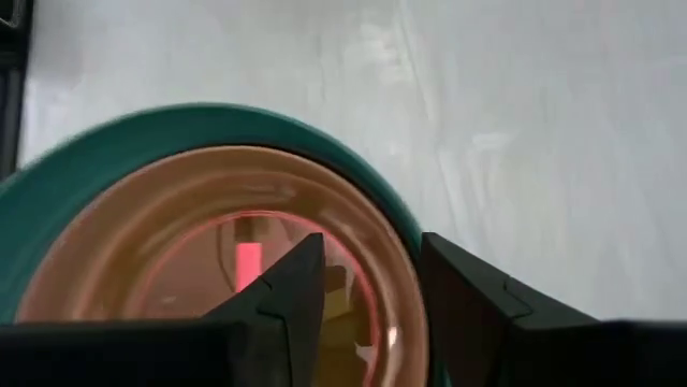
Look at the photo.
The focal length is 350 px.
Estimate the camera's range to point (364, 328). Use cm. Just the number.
16.6
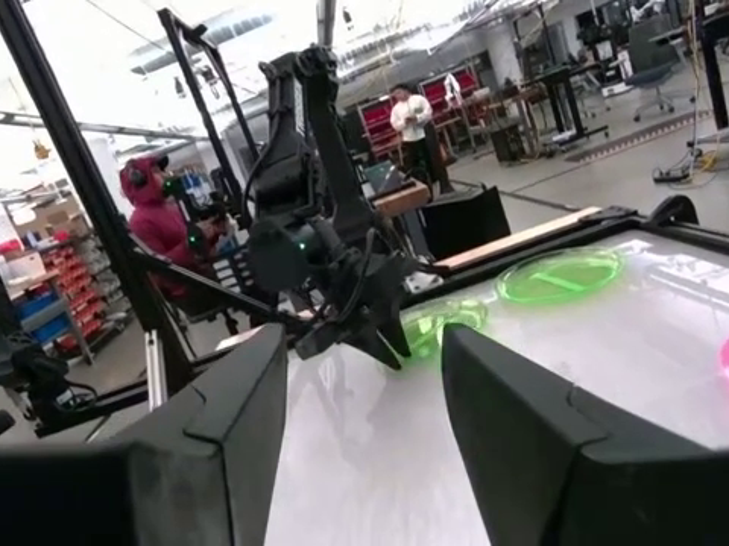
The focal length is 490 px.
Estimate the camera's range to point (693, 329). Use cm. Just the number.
45.9
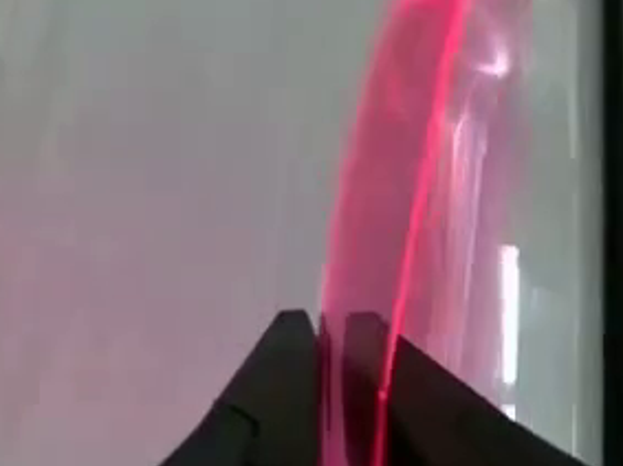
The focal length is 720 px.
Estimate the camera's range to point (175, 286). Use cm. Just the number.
21.7
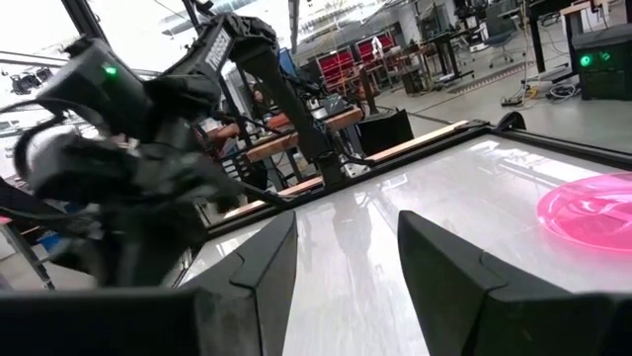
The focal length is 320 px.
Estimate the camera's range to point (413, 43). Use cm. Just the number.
501.2
